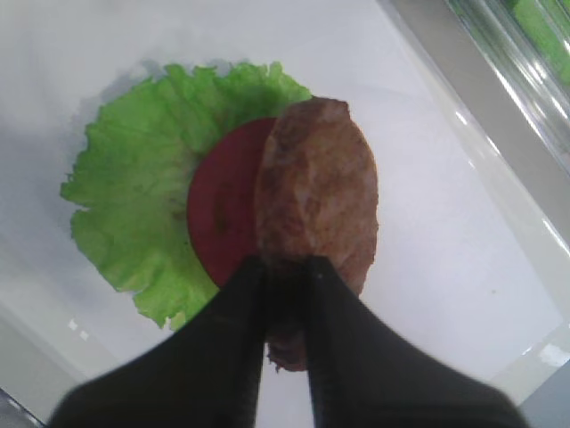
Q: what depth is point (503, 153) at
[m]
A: 0.226 m
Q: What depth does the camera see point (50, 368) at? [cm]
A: 20.8 cm
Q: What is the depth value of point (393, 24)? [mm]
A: 211 mm
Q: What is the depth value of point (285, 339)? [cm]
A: 12.4 cm
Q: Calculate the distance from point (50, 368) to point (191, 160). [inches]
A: 4.8 in
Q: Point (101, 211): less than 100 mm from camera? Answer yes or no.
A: no
